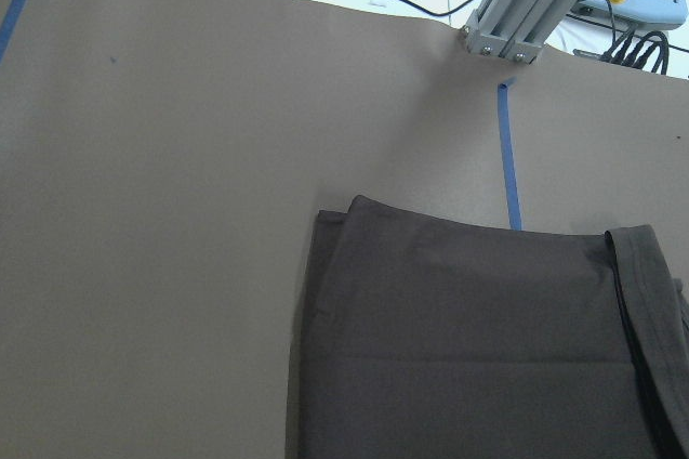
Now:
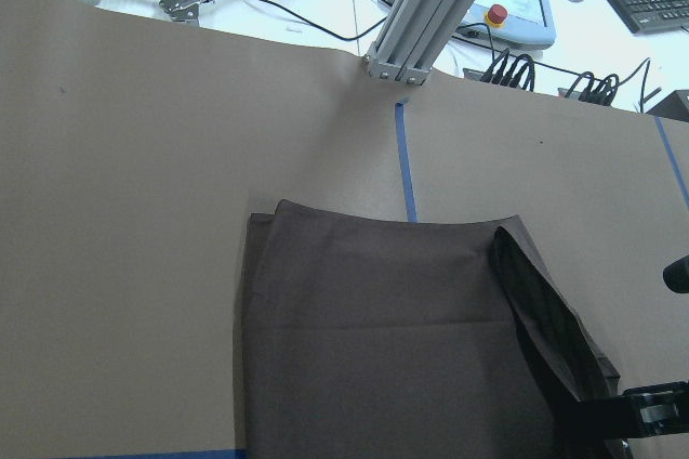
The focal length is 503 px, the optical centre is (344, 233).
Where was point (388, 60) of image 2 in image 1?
[493, 31]
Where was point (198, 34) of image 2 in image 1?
[269, 0]
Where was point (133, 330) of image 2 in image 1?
[172, 348]
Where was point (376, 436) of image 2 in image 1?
out of view
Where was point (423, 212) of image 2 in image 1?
[530, 218]
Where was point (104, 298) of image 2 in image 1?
[141, 306]
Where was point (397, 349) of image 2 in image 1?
[493, 391]
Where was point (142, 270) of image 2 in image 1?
[187, 274]
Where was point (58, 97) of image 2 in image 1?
[108, 68]
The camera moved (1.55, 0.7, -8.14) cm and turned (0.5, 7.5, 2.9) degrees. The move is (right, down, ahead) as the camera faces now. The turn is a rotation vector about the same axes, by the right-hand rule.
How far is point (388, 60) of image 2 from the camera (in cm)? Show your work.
Match in image 1: (493, 31)
Lens distortion: small
Corrected for the turn = (493, 31) rotated by (-0.5, -7.5, -2.9) degrees = (413, 36)
Shift in x = 413 - 388 = 25 px
Pixels from centre = 413 - 344 = 69 px
Depth = (focal length × move right - pixels from centre × move ahead) / shift = (503 × 1.55 - 69 × (-8.14)) / 25 = (779.65 - (-561.66)) / 25 = 1341.31 / 25 = 53.7 cm
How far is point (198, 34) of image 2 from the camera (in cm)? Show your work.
Match in image 1: (269, 0)
Lens distortion: small
Corrected for the turn = (269, 0) rotated by (-0.5, -7.5, -2.9) degrees = (188, 4)
Shift in y = 4 - 34 = -30 px
Pixels from centre = 4 - 233 = -229 px
Depth = (focal length × move down - pixels from centre × move ahead) / shift = (503 × 0.7 - (-229) × (-8.14)) / (-30) = (352.1 - 1864.06) / (-30) = -1511.96 / (-30) = 50.4 cm
